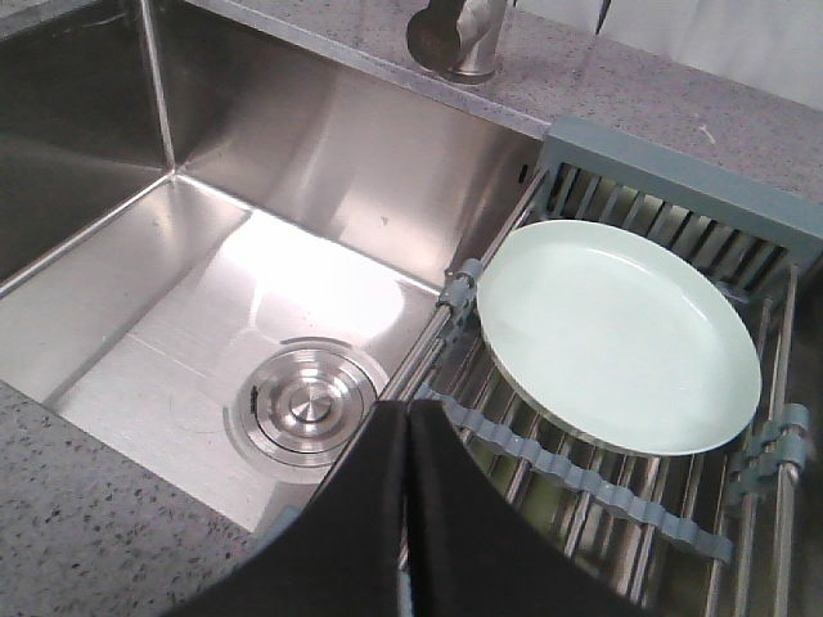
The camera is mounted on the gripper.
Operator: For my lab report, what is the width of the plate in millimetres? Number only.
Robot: 154
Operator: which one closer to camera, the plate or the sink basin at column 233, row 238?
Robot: plate
